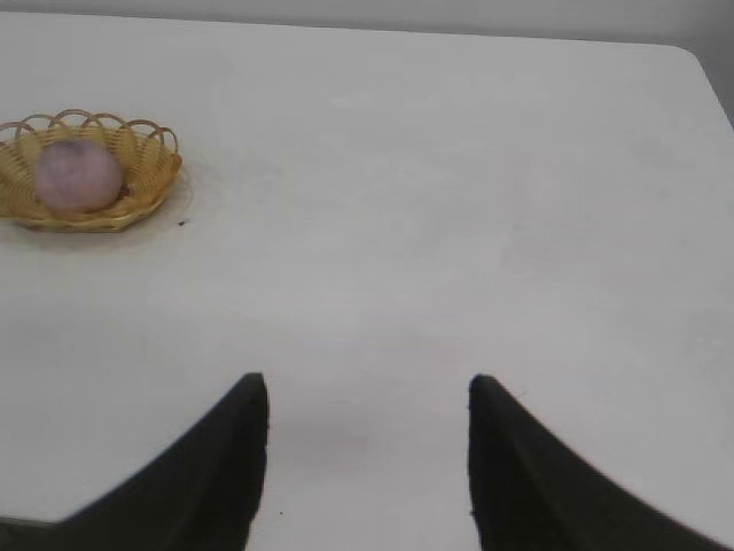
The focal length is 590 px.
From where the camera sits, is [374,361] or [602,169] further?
[602,169]

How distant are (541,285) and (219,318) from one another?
0.712ft

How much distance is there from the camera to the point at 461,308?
15.34 inches

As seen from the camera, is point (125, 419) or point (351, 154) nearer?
point (125, 419)

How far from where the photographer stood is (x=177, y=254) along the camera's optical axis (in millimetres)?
412

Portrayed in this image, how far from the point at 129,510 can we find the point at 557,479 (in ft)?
0.19

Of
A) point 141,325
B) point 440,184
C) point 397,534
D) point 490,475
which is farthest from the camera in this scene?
point 440,184

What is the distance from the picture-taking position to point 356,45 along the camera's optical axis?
63.4 centimetres

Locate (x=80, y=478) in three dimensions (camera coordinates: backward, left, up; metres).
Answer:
(-0.313, 0.153, -0.113)

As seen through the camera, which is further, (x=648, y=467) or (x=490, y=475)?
(x=648, y=467)

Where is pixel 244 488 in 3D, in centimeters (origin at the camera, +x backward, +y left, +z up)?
(-10.2, 2.2, -3.9)

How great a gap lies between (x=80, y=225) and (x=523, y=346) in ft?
1.04

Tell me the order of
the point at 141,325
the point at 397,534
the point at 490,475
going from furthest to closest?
the point at 141,325 > the point at 397,534 > the point at 490,475

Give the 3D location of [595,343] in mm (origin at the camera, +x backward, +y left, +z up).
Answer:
(-372, -142, -51)

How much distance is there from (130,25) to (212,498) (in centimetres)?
68.4

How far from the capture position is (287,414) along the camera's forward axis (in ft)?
1.11

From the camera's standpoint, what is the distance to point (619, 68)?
0.61 meters

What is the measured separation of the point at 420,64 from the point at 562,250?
0.28 metres

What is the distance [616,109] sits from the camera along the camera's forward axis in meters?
0.56

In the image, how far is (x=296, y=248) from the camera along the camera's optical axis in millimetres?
417

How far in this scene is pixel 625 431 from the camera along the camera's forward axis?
333 millimetres

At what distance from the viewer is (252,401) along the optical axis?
10.5cm

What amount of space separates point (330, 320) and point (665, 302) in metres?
0.22
